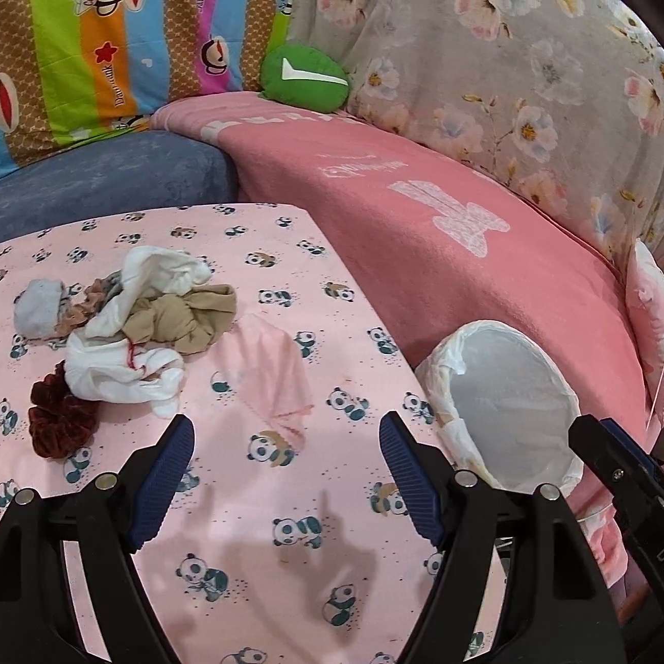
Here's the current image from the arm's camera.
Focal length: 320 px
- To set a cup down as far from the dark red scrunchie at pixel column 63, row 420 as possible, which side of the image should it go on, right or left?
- right
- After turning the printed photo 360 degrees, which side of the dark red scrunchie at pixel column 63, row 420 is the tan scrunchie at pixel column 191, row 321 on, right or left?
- right
